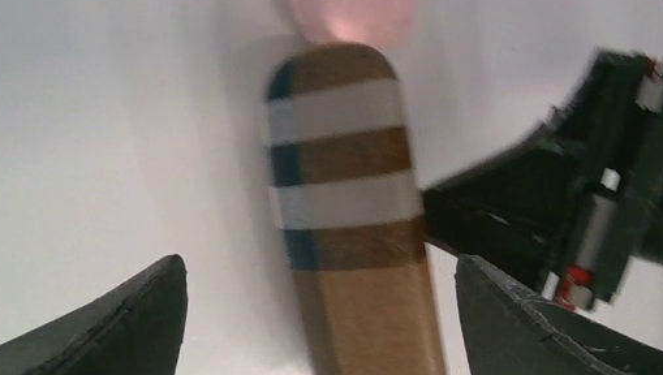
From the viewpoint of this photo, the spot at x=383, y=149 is 198 millimeters away.
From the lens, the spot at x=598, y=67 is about 206 millimeters away.
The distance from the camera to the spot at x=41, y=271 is 208 millimeters.
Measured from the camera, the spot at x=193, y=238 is 239 millimeters away.
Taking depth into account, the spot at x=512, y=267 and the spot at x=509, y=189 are 32 millimeters apart.
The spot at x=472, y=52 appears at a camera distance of 325 millimeters.
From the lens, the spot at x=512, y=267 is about 232 millimeters away.
